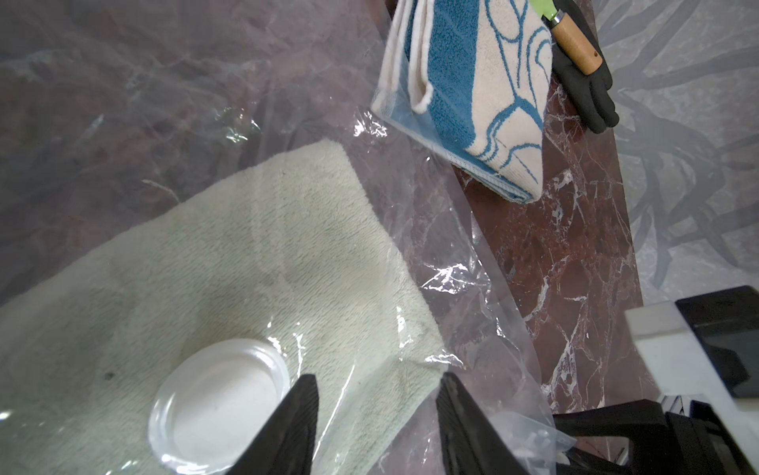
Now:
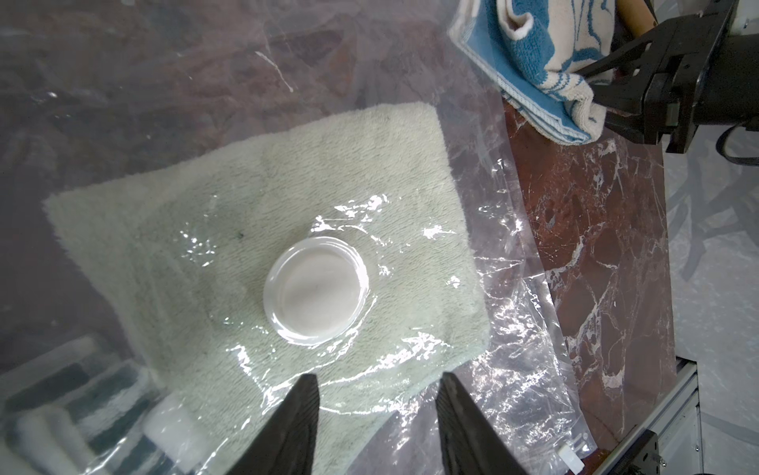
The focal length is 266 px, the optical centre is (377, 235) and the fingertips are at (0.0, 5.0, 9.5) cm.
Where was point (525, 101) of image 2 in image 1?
[464, 165]
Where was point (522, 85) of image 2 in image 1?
[456, 151]
